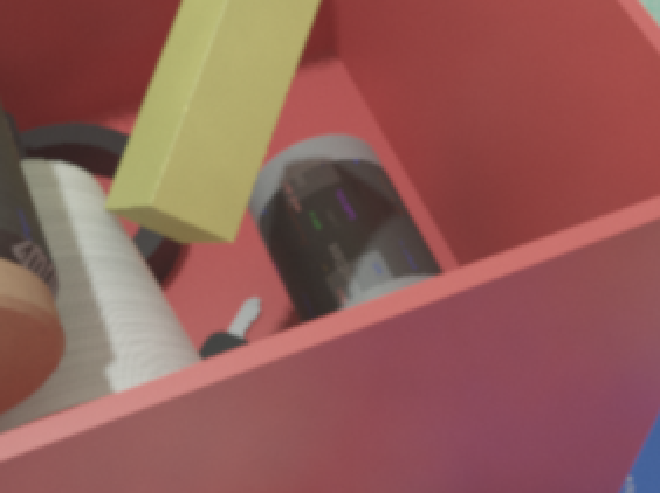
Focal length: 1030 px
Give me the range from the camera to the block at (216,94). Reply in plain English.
Close to 33.0 cm.
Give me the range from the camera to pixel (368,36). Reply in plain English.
Close to 50.5 cm.
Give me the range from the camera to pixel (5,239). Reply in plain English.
Close to 26.0 cm.
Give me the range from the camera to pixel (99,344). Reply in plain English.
Close to 30.6 cm.
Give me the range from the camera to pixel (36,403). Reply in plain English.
Close to 29.3 cm.
